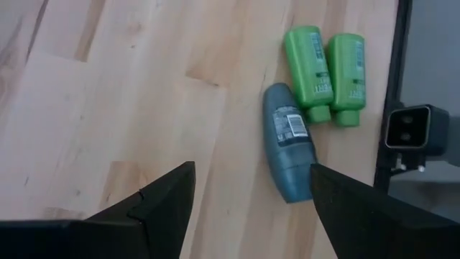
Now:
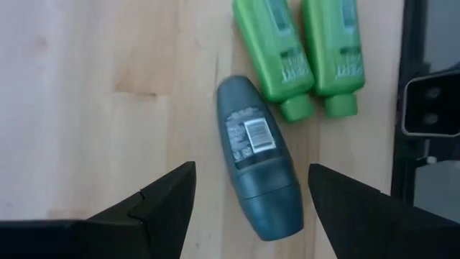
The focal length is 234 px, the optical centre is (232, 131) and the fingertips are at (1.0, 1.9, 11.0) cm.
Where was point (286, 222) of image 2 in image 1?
[308, 189]
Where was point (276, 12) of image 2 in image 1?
[316, 45]
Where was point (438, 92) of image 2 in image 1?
[410, 119]
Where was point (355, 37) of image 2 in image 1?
[363, 74]
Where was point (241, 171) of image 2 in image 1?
[281, 148]
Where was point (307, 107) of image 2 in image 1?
[327, 114]
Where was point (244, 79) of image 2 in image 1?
[286, 86]
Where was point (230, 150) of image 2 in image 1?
[275, 133]
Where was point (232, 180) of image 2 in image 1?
[269, 157]
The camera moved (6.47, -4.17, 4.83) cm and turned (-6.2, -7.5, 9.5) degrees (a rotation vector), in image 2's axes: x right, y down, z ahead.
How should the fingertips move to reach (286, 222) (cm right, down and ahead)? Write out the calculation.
Same point in image 1: (308, 189)
Lens distortion: small
With the camera's turn undone = (308, 189) rotated by (6.2, 7.5, -9.5) degrees = (349, 149)
Disparity in y = 149 - 222 = -73 px
Pixels from centre = 149 - 131 = 18 px
Depth = (focal length * move down - pixels from centre * move ahead) / disparity = (234 * (-4.17) - 18 * 4.83) / (-73) = (-975.78 - 86.94) / (-73) = -1062.72 / (-73) = 14.6 cm
Right of the camera = (x - centre x) * depth / focal length = (286 - 232) * 14.6 / 234 = 3.4 cm
Down from the camera = (y - centre y) * depth / focal length = (222 - 131) * 14.6 / 234 = 5.7 cm
From the fingertips = (right, down, depth) - fingertips = (3.4, 5.7, 14.6) - (1.0, 1.9, 11.0) = (2.4, 3.8, 3.6) cm
Between the fingers? no
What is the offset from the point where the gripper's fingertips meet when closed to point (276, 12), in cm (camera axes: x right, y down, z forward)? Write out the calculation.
Same point in image 1: (316, 45)
Lens distortion: small
With the camera's turn undone = (316, 45) rotated by (6.2, 7.5, -9.5) degrees = (338, -8)
Disparity in x = 338 - 276 = 62 px
Pixels from centre = 338 - 232 = 106 px
Depth = (focal length * move right - pixels from centre * move ahead) / disparity = (234 * 6.47 - 106 * 4.83) / 62 = (1513.98 - 511.98) / 62 = 1002 / 62 = 16.2 cm
Right of the camera = (x - centre x) * depth / focal length = (276 - 232) * 16.2 / 234 = 3.0 cm
Down from the camera = (y - centre y) * depth / focal length = (12 - 131) * 16.2 / 234 = -8.2 cm
From the fingertips = (right, down, depth) - fingertips = (3.0, -8.2, 16.2) - (1.0, 1.9, 11.0) = (2.0, -10.1, 5.2) cm
Between the fingers? no
